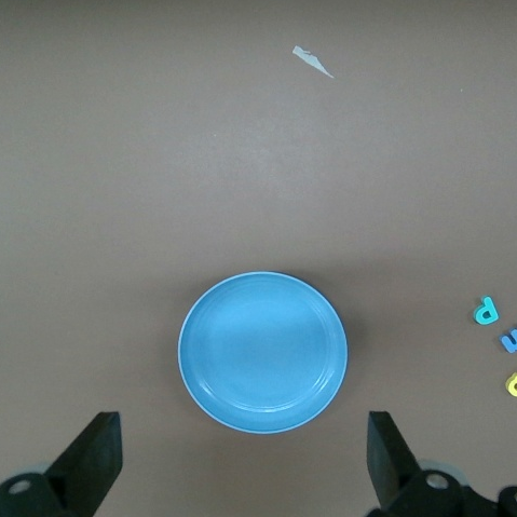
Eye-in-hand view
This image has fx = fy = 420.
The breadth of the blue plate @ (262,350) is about 19.7 cm.
